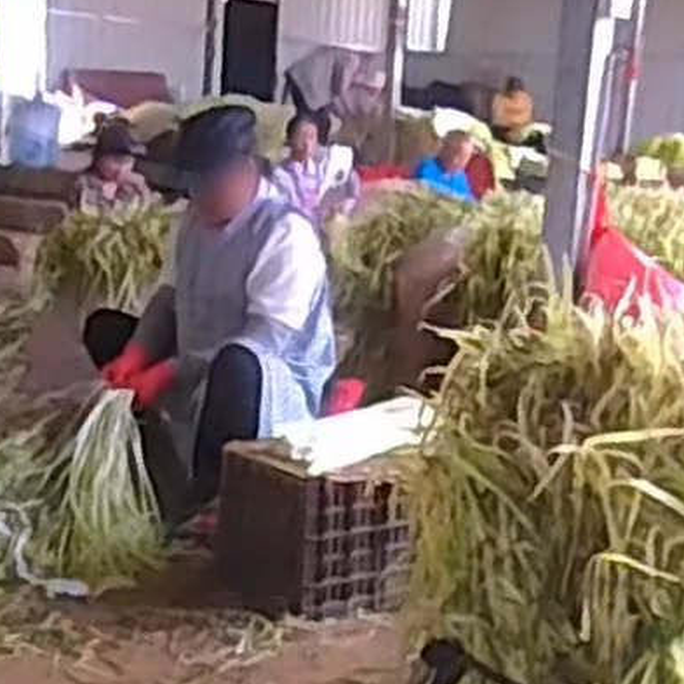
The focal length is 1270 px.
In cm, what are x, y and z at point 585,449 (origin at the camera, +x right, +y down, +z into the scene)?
(22.2, 9.9, 116.0)

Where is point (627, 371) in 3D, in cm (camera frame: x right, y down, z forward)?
(28.3, 3.0, 126.5)

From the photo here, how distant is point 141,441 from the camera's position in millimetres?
2881

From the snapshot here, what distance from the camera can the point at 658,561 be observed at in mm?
1146

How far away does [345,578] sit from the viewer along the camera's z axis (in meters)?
2.417

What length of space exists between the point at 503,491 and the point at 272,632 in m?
1.198

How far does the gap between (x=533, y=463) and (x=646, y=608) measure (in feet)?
0.552

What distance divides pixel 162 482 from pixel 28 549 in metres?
0.406

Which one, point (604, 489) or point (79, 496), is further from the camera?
point (79, 496)

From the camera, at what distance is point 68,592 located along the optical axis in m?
2.497

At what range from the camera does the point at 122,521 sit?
2.715m

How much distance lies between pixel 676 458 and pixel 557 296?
32.5cm

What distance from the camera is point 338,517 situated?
7.938 feet

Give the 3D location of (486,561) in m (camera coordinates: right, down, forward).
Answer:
(0.142, 0.216, 1.241)

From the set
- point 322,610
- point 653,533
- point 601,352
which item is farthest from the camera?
point 322,610

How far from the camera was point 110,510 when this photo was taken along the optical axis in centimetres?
271.1

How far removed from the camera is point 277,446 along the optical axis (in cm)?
253.7

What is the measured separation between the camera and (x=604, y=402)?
1.252 metres

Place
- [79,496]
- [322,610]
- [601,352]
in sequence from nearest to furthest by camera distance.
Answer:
[601,352]
[322,610]
[79,496]

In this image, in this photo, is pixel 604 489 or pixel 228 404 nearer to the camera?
pixel 604 489

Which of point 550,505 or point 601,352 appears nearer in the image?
point 550,505

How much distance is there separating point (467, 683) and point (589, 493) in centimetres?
24.4

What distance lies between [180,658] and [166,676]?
0.080 m
